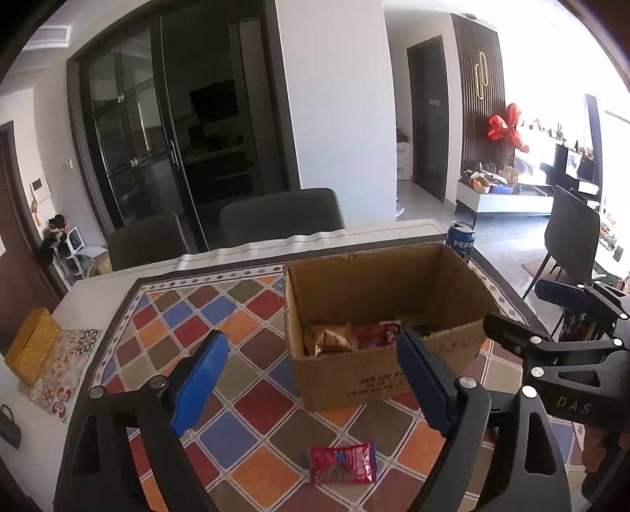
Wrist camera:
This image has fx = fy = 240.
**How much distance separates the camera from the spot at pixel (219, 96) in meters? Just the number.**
1.33

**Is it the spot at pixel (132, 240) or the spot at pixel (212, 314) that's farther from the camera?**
spot at pixel (132, 240)

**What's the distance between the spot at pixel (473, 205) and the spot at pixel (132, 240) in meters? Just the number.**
2.60

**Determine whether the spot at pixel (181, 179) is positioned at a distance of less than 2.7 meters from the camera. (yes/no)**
Yes

